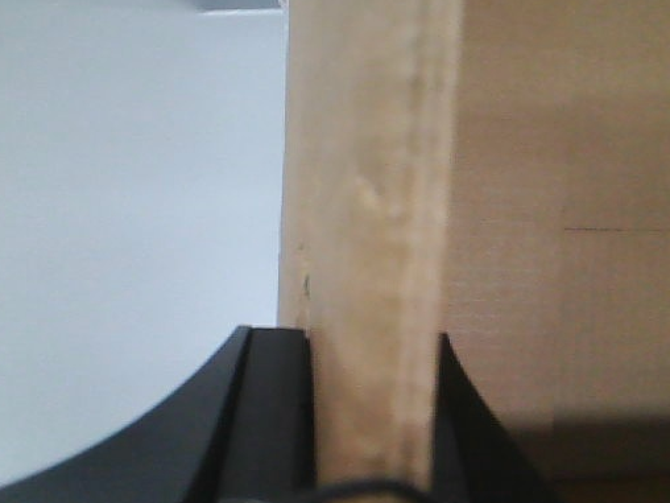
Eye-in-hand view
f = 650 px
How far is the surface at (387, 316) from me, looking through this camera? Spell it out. Seven centimetres
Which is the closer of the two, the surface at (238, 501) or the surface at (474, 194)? The surface at (238, 501)
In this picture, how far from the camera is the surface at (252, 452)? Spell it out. Eight centimetres
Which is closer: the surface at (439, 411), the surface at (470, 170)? The surface at (439, 411)
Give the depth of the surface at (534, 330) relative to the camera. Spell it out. Thirty-three centimetres
